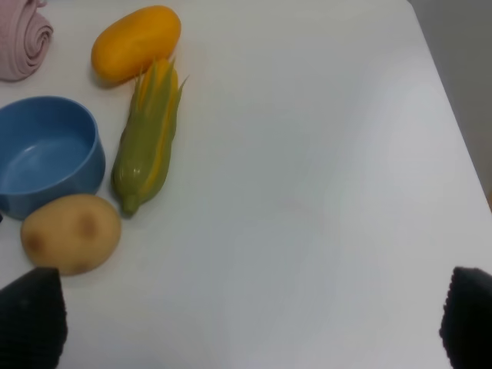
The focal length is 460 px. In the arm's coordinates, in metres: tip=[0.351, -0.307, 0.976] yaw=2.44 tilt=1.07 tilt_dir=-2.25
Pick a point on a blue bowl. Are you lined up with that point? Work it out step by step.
Blue bowl: pixel (46, 154)
Going straight down, the gripper lands: below the image
Gap right in the image ≈ -0.211 m
Gap up in the image ≈ 0.272 m
Image right, in the arm's axes = (cos(yaw), sin(yaw)) = (cos(2.44), sin(2.44)) = (-0.764, 0.645)
Image up, in the arm's axes = (-sin(yaw), cos(yaw)) = (-0.645, -0.764)
Move = gap right × image right + gap up × image up = -0.211 × (-0.764, 0.645) + 0.272 × (-0.645, -0.764) = (-0.014, -0.344) m
Goal = tip + move = (0.351, -0.307) + (-0.014, -0.344) = (0.337, -0.651) m
Length of the move = √((-0.014)² + (-0.344)²) = 0.344 m
Lined up (within 0.02 m)? 0.344 ≥ 0.02, so no
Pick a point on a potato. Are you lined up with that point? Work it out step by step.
Potato: pixel (71, 233)
Going straight down, the gripper lands: below the image
Gap right in the image ≈ -0.144 m
Gap up in the image ≈ 0.147 m
Image right, in the arm's axes = (cos(yaw), sin(yaw)) = (cos(2.44), sin(2.44)) = (-0.764, 0.645)
Image up, in the arm's axes = (-sin(yaw), cos(yaw)) = (-0.645, -0.764)
Move = gap right × image right + gap up × image up = -0.144 × (-0.764, 0.645) + 0.147 × (-0.645, -0.764) = (0.015, -0.205) m
Goal = tip + move = (0.351, -0.307) + (0.015, -0.205) = (0.366, -0.512) m
Length of the move = √(0.015² + (-0.205)²) = 0.206 m
Lined up (within 0.02 m)? 0.206 ≥ 0.02, so no
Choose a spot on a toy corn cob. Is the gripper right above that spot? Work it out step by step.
Toy corn cob: pixel (147, 138)
Going straight down, the gripper lands: below the image
Gap right in the image ≈ -0.101 m
Gap up in the image ≈ 0.258 m
Image right, in the arm's axes = (cos(yaw), sin(yaw)) = (cos(2.44), sin(2.44)) = (-0.764, 0.645)
Image up, in the arm's axes = (-sin(yaw), cos(yaw)) = (-0.645, -0.764)
Move = gap right × image right + gap up × image up = -0.101 × (-0.764, 0.645) + 0.258 × (-0.645, -0.764) = (-0.089, -0.262) m
Goal = tip + move = (0.351, -0.307) + (-0.089, -0.262) = (0.262, -0.569) m
Length of the move = √((-0.089)² + (-0.262)²) = 0.277 m
Lined up (within 0.02 m)? 0.277 ≥ 0.02, so no
